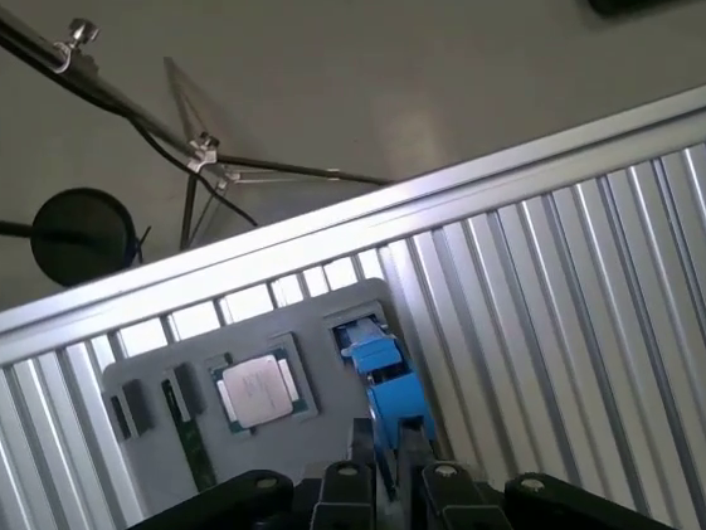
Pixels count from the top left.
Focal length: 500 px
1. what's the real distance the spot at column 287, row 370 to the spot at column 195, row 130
approximately 1013 millimetres
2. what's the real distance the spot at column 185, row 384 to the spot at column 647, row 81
approximately 1304 millimetres
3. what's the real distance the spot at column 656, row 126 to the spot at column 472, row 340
approximately 210 millimetres
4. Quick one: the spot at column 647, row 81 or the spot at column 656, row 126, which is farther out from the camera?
the spot at column 647, row 81
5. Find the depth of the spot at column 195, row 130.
approximately 1204 millimetres
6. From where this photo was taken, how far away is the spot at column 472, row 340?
approximately 356 millimetres
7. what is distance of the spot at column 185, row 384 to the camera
approximately 330 millimetres
